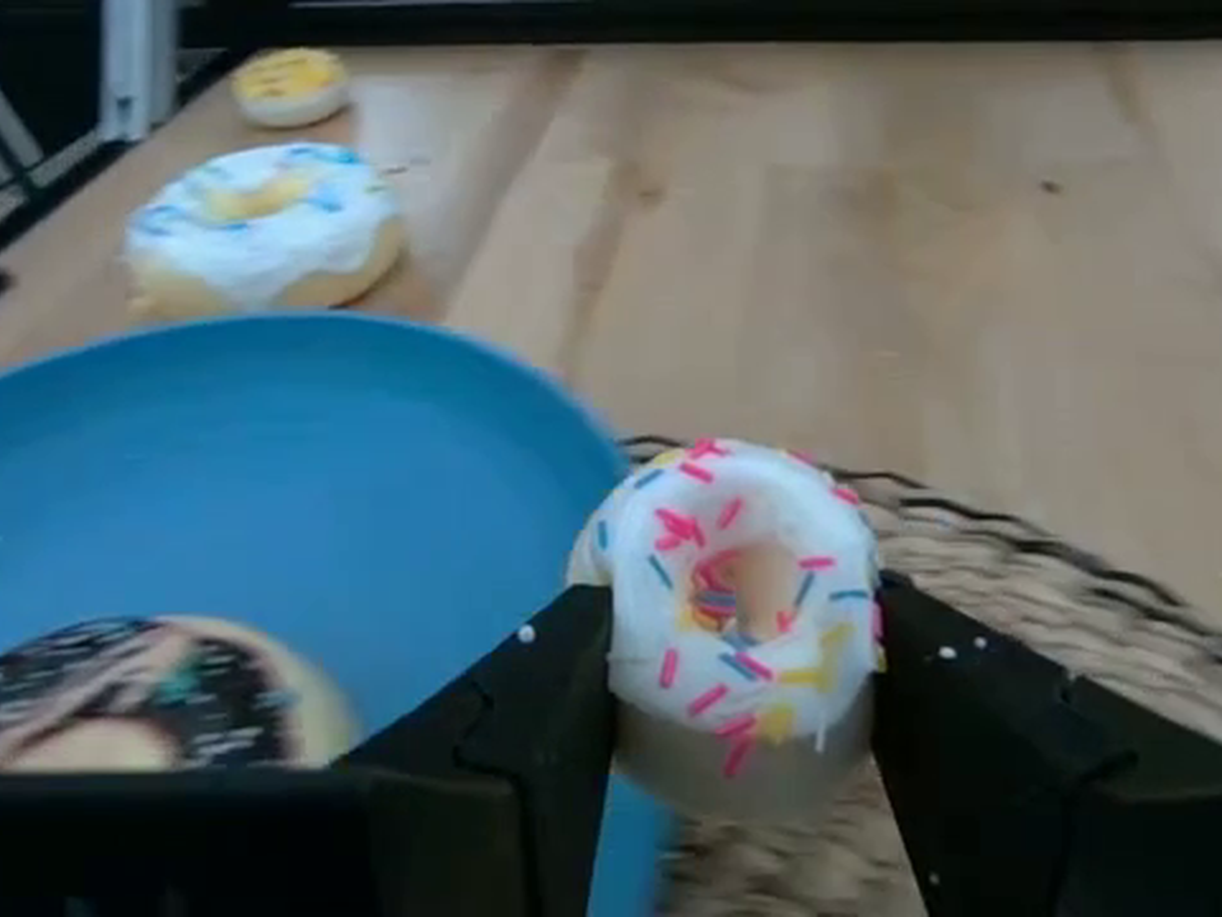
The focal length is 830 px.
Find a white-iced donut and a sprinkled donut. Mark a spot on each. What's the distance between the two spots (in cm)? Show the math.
White-iced donut: at (724, 538), depth ≈ 10.2 cm
Sprinkled donut: at (131, 691), depth ≈ 12.2 cm
Difference across the image ≈ 9.0 cm
Depth difference = 12.2 - 10.2 = 2.0 cm
Distance = sqrt(difference across the image^2 + depth difference^2) = sqrt(9.0^2 + 2.0^2) = 9.2 cm
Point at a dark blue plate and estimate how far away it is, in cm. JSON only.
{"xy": [311, 475], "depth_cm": 18.5}
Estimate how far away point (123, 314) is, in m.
0.270
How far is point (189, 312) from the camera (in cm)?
24.2
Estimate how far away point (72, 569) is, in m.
0.176
